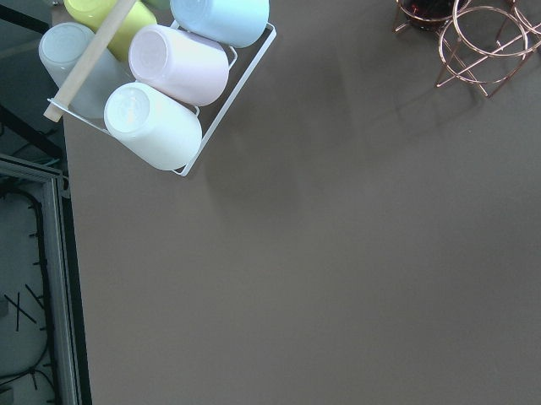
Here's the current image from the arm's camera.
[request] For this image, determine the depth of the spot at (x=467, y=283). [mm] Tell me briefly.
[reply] Estimated at 442 mm.
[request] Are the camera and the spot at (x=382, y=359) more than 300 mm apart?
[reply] Yes
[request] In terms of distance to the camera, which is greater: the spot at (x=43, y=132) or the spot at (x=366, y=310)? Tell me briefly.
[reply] Probably the spot at (x=43, y=132).
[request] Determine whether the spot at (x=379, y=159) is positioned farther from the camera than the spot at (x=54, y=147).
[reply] No
